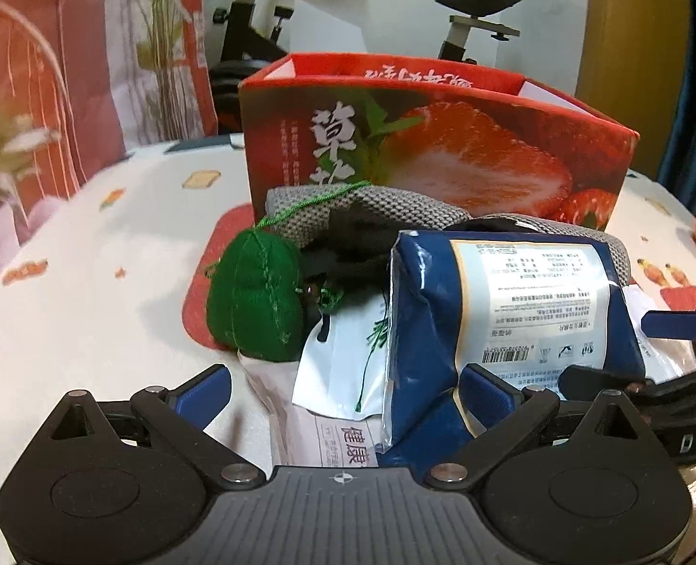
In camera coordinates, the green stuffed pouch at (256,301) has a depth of 17.1 cm.
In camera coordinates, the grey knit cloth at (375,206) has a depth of 22.1 cm.
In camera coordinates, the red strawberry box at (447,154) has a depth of 22.2 cm.
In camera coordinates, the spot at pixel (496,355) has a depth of 14.7 cm.
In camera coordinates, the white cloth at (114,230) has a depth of 29.6 cm.
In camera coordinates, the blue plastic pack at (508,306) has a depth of 14.3 cm.
